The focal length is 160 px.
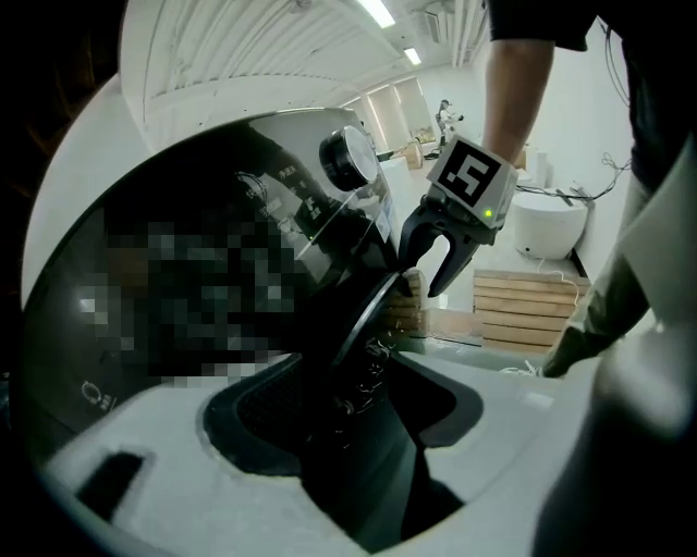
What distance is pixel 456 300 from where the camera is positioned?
1016mm

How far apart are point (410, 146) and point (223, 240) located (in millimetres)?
4904

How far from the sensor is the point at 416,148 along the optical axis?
131.65 inches

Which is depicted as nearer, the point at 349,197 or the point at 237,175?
the point at 237,175

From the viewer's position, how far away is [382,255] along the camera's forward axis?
0.211 metres

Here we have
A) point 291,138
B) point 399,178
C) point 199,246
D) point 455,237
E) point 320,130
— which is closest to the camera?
point 199,246

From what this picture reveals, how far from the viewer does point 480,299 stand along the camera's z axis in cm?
88.6

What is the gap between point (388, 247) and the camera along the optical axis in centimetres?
22.7

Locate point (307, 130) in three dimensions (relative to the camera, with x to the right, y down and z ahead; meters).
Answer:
(-0.035, -0.122, 0.111)

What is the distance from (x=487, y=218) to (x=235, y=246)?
20.9 cm

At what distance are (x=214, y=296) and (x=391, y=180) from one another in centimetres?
314.7

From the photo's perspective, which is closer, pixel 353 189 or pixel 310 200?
pixel 310 200

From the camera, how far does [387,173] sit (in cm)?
257.9

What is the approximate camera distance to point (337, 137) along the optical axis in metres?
0.126

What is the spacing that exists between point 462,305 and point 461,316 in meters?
0.281

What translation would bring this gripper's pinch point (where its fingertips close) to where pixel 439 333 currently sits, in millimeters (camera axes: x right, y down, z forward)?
(435, 242, 617)

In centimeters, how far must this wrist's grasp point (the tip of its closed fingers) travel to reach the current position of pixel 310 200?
11.4

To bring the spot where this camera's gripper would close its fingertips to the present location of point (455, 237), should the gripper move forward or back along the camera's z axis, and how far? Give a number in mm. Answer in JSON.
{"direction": "forward", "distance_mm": 71}

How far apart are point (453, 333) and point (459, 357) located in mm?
123

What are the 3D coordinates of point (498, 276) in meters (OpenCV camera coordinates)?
(1.071, 0.023, 0.949)

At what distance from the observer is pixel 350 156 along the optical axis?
128 mm

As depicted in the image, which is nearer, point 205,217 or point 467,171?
point 205,217

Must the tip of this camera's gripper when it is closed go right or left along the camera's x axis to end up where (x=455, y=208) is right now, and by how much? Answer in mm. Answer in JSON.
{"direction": "right", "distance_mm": 116}

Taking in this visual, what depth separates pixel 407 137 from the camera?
3851 millimetres

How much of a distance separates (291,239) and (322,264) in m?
0.032

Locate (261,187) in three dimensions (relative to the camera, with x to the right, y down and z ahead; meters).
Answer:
(-0.051, -0.050, 0.083)

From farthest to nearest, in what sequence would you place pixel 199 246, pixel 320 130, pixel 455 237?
pixel 455 237, pixel 320 130, pixel 199 246
